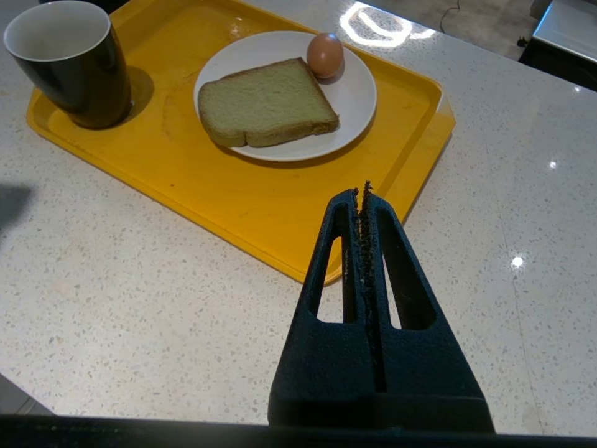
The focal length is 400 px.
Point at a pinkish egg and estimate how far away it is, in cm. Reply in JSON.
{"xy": [325, 53], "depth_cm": 44.7}
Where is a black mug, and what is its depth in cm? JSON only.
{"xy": [71, 66], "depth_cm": 35.2}
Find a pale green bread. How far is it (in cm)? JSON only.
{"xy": [265, 102], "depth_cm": 43.2}
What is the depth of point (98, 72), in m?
0.374
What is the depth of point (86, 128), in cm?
43.1
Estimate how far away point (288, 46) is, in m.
0.488
